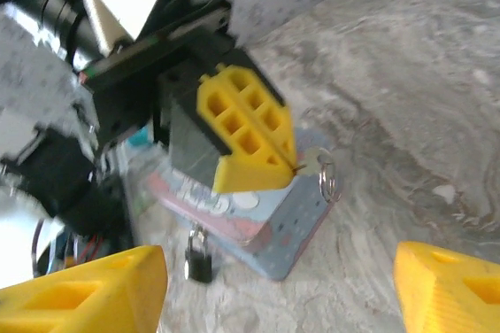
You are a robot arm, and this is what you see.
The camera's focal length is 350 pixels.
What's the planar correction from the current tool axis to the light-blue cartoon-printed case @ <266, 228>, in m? You'd move 0.008 metres to the left and 0.119 metres down.
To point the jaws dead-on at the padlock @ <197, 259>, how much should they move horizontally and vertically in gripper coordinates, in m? The sideways and vertical offset from the gripper's axis to the padlock @ <197, 259> is 0.079 metres to the left and 0.192 metres down.
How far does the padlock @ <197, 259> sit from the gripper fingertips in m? The padlock @ <197, 259> is 0.278 metres away.
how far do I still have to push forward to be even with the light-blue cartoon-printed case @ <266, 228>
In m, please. 0.149 metres.
